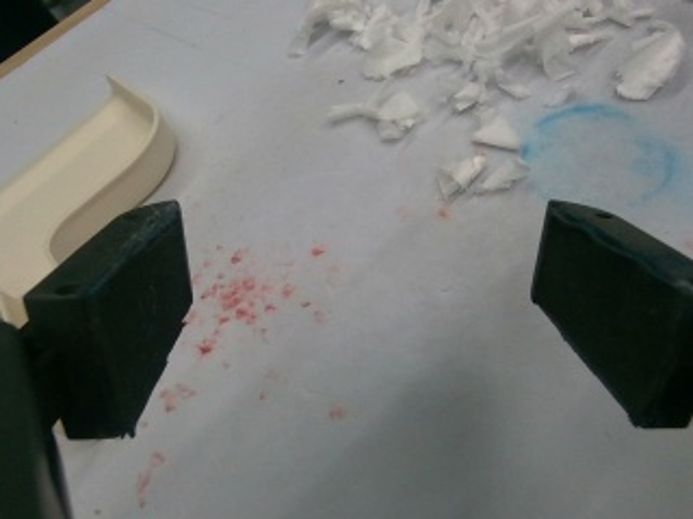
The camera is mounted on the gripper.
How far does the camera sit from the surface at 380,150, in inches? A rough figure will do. approximately 7 in
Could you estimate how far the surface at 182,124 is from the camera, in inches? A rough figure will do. approximately 9 in
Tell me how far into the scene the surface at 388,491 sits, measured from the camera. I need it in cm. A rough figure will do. approximately 12 cm
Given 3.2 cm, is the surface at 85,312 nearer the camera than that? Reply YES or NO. NO
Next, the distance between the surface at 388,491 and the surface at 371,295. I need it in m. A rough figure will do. approximately 0.06 m
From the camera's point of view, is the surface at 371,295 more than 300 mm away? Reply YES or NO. NO
